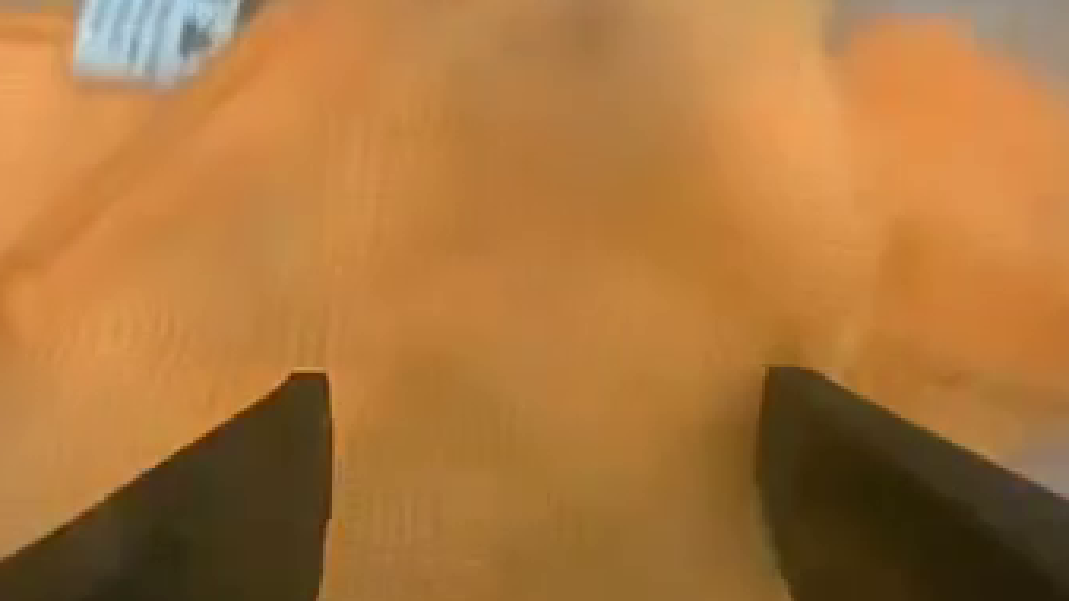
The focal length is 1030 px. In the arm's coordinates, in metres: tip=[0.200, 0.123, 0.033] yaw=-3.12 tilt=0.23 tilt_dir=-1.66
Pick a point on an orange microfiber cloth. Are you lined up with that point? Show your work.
Orange microfiber cloth: at (526, 191)
Spot straight below the gripper: (530, 364)
Offset right in the image: about -0.001 m
Offset up in the image: about 0.021 m
Image right, in the arm's axes = (cos(yaw), sin(yaw)) = (cos(-3.12), sin(-3.12)) = (-1.000, -0.022)
Image up, in the arm's axes = (-sin(yaw), cos(yaw)) = (0.022, -1.000)
Move = offset right * image right + offset up * image up = -0.001 * (-1.000, -0.022) + 0.021 * (0.022, -1.000) = (0.001, -0.021) m
Goal = tip + move = (0.200, 0.123) + (0.001, -0.021) = (0.201, 0.102) m
Length of the move = sqrt(0.001^2 + (-0.021)^2) = 0.021 m
Lined up (within 0.02 m)? 0.021 >= 0.02, so no
